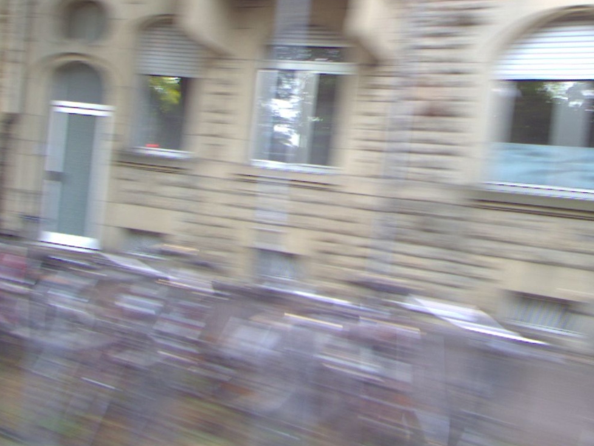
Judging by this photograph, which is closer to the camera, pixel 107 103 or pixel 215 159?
pixel 215 159

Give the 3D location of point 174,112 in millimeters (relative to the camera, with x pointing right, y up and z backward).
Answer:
(-1965, 1739, -10101)

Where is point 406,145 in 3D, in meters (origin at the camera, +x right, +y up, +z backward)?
(1.39, 0.94, -7.50)

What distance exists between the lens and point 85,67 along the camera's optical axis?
10.1 metres

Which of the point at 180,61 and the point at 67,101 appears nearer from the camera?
the point at 180,61

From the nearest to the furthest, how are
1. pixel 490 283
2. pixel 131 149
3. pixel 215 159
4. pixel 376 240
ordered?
1. pixel 490 283
2. pixel 376 240
3. pixel 215 159
4. pixel 131 149

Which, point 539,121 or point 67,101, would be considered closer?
point 539,121

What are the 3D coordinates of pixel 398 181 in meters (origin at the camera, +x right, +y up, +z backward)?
(1.29, 0.50, -7.48)

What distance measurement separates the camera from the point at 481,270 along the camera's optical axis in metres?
6.82

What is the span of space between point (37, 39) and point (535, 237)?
813cm

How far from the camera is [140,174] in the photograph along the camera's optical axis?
9.32 metres

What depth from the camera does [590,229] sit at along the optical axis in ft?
20.2

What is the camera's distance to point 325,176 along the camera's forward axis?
26.4ft

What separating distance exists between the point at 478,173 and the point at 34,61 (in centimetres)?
720

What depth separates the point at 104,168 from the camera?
31.6ft

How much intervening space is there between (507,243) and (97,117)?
22.0 feet

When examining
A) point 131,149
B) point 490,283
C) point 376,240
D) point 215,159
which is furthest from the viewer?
point 131,149

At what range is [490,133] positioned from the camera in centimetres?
704

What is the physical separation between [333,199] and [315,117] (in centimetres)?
161

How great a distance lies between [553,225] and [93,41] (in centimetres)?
760

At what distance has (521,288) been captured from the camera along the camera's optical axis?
6.58 metres

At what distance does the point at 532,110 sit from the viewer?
8952 mm

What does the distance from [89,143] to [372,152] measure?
4.79 metres
